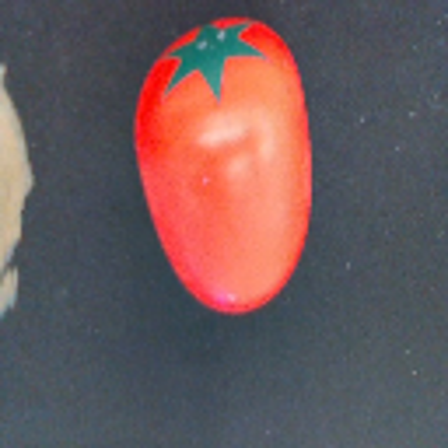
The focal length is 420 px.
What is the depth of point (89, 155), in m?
0.155
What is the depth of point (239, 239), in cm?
11.1
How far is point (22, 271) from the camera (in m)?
0.175
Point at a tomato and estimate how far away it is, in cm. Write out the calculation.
Position in the image: (222, 145)
Edge pixels: (141, 166), (309, 166)
Span in the image = 309 - 141 = 168 px
Actual span: about 4.5 cm
Distance from the camera = focal length * actual span / span in the image = 420 * 4.5 / 168 = 11.2 cm
